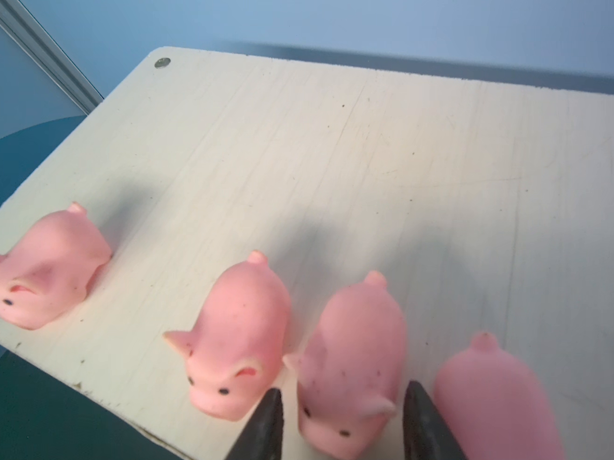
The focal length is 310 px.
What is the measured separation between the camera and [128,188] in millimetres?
181

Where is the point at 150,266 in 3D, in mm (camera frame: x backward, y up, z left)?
(-153, -16, 71)

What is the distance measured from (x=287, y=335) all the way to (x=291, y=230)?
44mm

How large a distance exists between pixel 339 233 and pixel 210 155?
0.296ft

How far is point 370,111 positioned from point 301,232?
7.8 cm

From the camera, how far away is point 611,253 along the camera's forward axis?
0.108m

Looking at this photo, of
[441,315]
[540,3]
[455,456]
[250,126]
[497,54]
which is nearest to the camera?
[455,456]

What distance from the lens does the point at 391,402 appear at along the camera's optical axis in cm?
8.0

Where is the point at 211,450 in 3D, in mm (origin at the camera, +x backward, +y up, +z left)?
(-110, -69, 31)

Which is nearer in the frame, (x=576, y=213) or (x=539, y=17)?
(x=576, y=213)

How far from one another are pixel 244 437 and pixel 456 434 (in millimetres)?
52

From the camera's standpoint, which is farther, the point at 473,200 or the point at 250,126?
the point at 250,126

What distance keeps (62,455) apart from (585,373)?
2.052ft

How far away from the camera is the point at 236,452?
72 millimetres

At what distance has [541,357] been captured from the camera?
0.099 metres

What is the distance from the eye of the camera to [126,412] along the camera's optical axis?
123mm

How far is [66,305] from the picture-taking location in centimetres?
14.4

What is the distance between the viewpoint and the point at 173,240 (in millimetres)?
157

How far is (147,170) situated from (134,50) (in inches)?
15.15

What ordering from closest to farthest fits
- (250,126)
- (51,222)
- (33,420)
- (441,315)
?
(441,315)
(51,222)
(250,126)
(33,420)

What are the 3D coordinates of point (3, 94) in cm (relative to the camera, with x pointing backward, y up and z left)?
(-52.9, 19.8, 47.0)

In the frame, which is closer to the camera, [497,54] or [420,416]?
[420,416]

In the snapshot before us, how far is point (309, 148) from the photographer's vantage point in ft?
0.550
